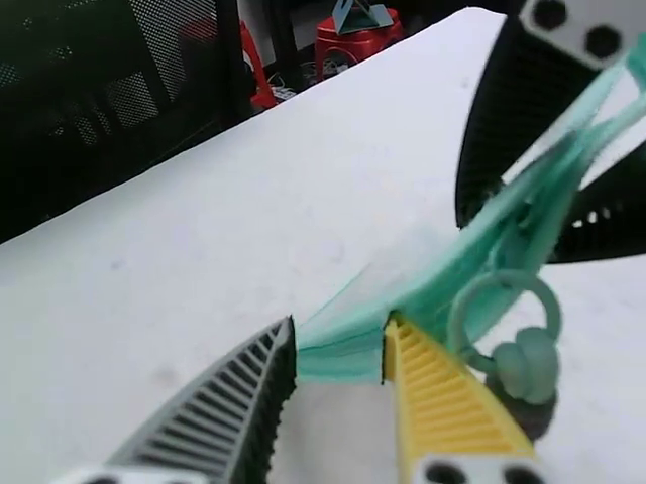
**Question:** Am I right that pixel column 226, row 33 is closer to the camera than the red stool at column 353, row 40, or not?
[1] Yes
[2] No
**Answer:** 1

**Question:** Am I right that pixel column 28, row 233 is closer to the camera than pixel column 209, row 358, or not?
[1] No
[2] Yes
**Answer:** 1

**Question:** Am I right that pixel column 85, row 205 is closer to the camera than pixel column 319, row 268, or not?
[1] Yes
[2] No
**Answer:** 2

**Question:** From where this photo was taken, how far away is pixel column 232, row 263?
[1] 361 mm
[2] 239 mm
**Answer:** 1

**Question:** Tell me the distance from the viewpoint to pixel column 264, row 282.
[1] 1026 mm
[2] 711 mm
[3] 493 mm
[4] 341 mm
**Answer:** 4

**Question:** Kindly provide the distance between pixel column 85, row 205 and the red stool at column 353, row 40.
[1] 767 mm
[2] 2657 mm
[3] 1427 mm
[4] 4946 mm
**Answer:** 3

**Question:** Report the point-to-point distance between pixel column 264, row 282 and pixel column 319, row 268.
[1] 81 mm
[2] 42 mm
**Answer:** 2

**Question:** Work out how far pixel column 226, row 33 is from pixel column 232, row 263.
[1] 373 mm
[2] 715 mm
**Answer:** 1

